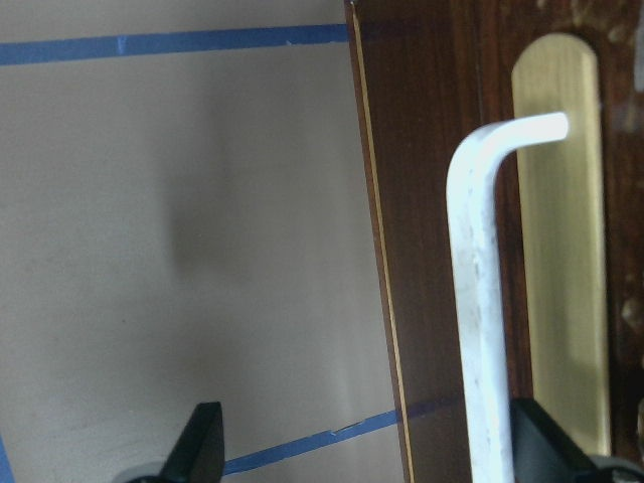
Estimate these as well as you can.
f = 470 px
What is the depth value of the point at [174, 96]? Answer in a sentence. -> I'd say 0.244m.
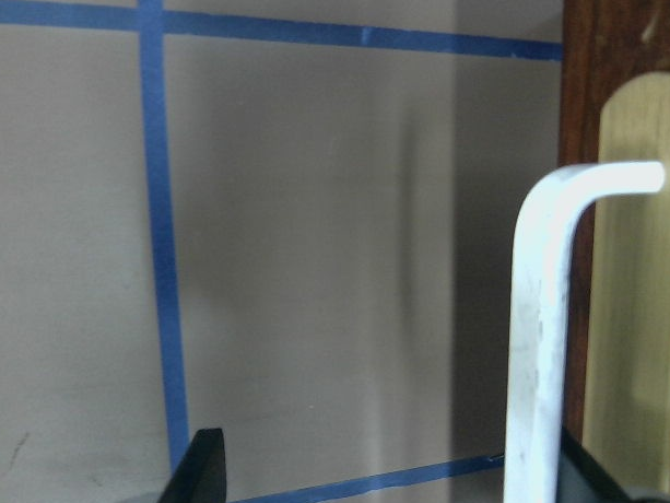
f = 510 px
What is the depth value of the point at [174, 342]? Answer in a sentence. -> I'd say 0.245m.
